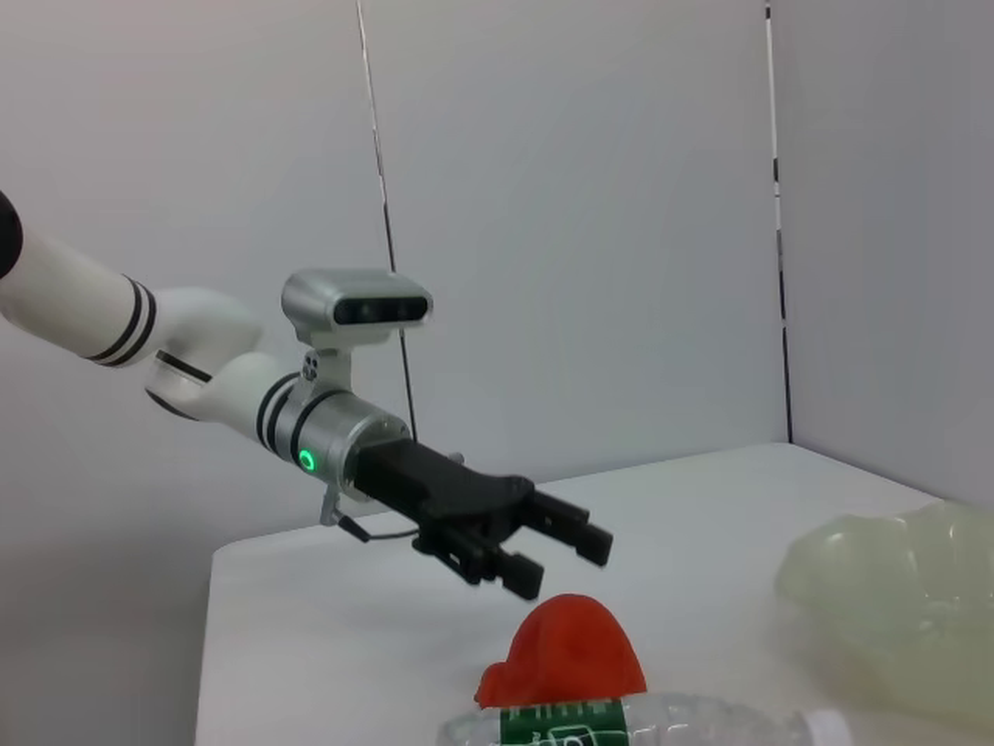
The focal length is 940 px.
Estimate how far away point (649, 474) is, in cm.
94.7
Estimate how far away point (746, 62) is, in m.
0.938
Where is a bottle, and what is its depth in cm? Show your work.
Pixel: (643, 718)
Edges: (458, 719), (844, 719)
Apparent size = 844 − 458 = 386 px
Real size ≈ 16.6 cm
Depth = focal length × real size / apparent size = 940 × 16.6 / 386 = 40.4 cm
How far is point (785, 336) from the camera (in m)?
0.994
